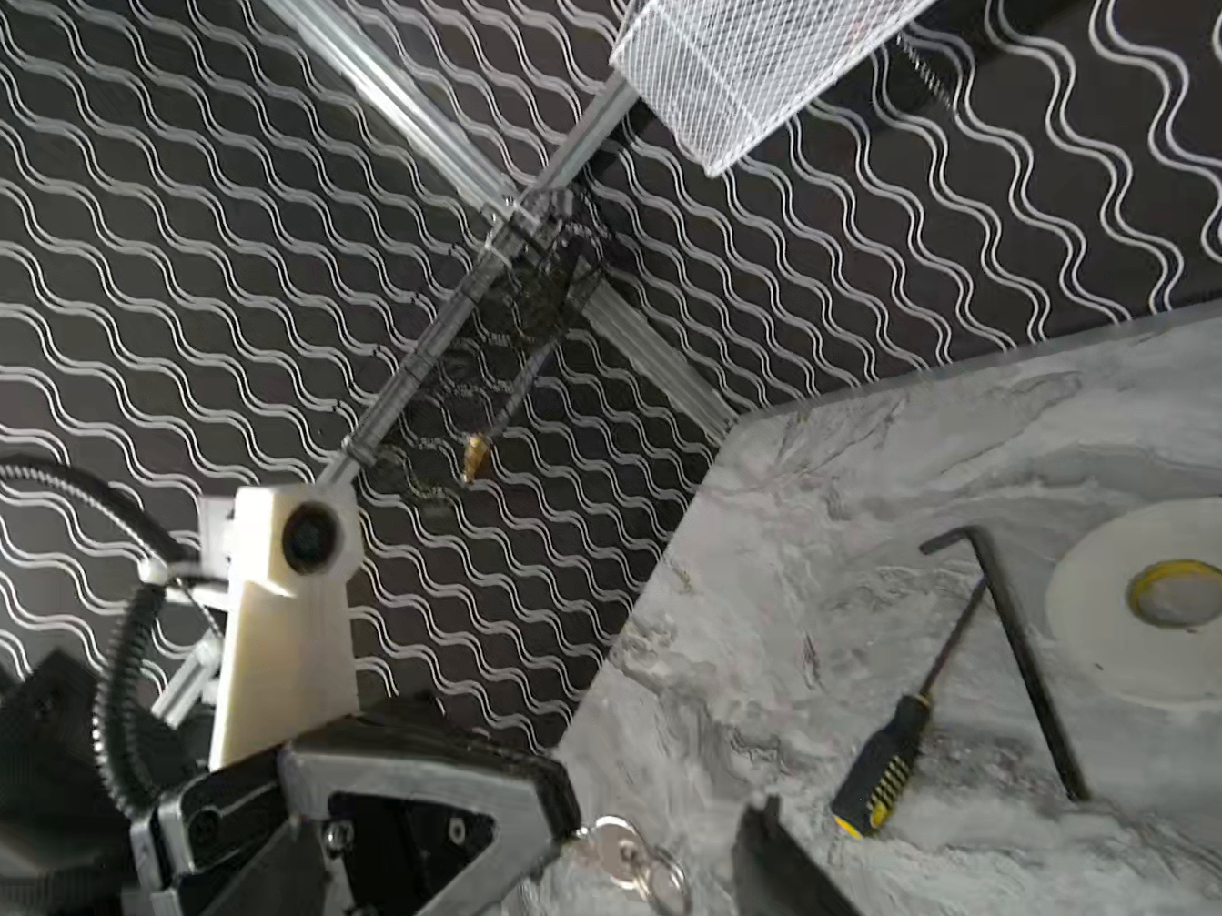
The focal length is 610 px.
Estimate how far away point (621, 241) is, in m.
0.765
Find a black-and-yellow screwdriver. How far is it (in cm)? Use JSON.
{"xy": [865, 797], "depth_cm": 38.2}
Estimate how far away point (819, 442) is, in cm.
67.5
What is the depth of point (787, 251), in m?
0.635
